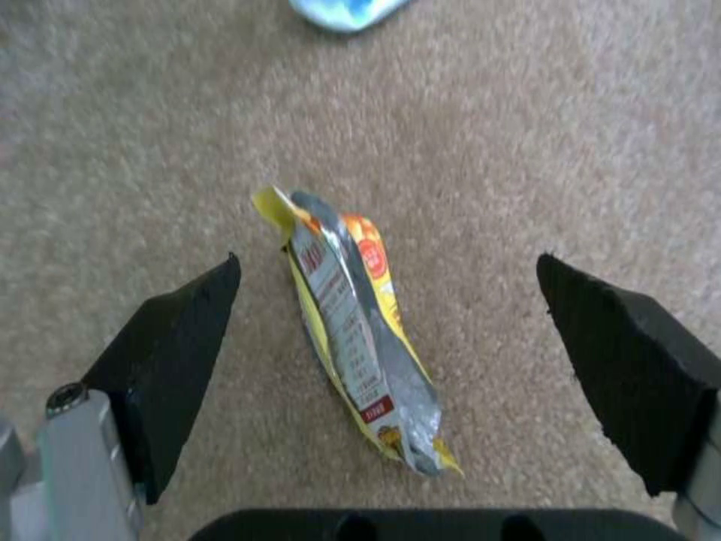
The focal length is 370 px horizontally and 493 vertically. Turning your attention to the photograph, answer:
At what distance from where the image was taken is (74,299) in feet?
0.549

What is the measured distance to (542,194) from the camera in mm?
196

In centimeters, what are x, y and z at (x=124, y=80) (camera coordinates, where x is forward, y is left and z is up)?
(20.5, 13.4, 8.1)

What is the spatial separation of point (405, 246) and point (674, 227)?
14.5 centimetres

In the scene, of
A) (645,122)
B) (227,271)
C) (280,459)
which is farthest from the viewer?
(645,122)

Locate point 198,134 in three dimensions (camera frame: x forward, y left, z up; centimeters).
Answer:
(19.8, 8.8, 5.5)

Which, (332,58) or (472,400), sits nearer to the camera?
(472,400)

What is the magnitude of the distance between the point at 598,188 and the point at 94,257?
26.0 cm

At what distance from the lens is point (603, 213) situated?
0.194m

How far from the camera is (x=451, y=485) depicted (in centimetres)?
15.2

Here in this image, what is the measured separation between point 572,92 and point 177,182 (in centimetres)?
22.8

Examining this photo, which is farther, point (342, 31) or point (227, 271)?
point (342, 31)

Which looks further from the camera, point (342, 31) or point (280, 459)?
point (342, 31)

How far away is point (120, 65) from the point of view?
0.208m

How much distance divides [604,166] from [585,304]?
0.454ft

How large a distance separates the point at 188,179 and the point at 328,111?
0.080m

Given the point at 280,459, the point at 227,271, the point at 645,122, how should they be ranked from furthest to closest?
the point at 645,122 > the point at 280,459 > the point at 227,271

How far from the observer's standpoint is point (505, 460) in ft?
0.509

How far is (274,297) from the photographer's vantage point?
0.174 m

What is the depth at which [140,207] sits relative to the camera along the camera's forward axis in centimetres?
18.3

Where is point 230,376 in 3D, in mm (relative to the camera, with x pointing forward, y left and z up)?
(161, 57, -35)

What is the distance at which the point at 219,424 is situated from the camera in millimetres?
155

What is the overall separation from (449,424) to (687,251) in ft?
0.482
